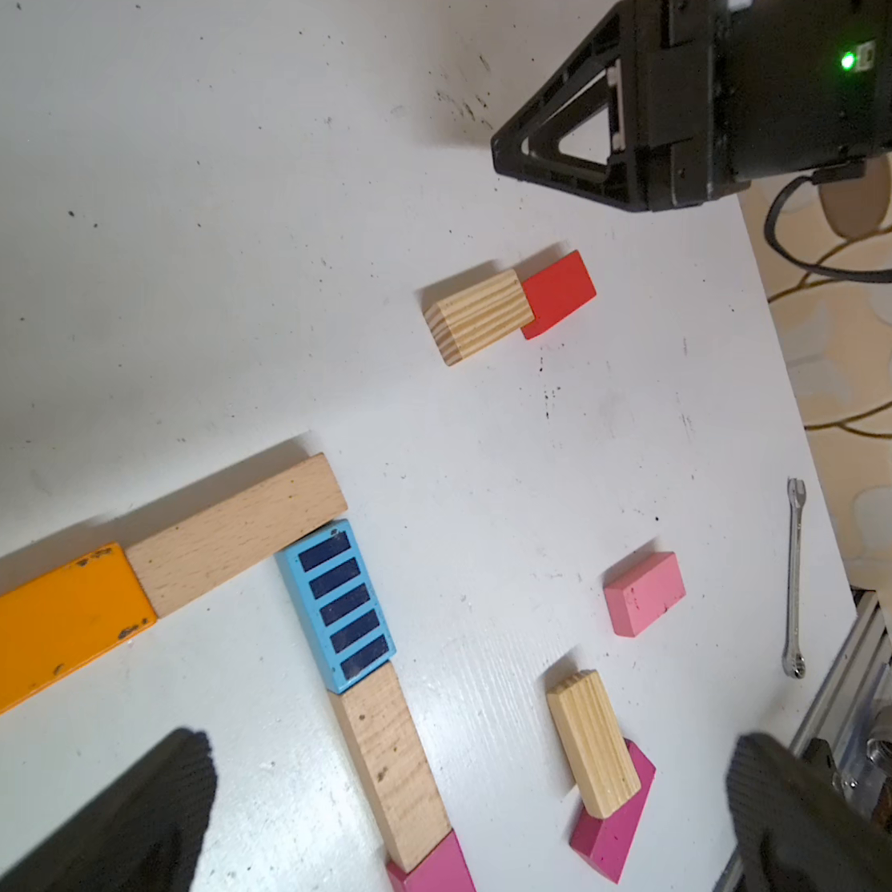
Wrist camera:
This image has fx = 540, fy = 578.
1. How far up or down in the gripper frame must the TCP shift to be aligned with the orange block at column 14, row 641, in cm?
2.5 cm down
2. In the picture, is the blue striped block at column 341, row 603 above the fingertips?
yep
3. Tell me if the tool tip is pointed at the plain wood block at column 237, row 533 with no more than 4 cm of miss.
nope
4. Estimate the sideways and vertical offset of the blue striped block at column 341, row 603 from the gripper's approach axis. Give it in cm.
5.3 cm to the left; 5.7 cm down
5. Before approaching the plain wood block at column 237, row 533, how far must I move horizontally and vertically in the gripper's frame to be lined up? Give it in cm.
8.5 cm to the left; 2.2 cm down
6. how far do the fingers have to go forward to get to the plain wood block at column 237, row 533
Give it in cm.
9.7 cm
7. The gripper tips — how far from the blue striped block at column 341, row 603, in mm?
128 mm
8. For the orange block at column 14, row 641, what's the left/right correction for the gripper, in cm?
13.1 cm to the left
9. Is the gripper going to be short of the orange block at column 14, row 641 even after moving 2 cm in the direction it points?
yep
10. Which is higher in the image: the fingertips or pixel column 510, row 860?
the fingertips
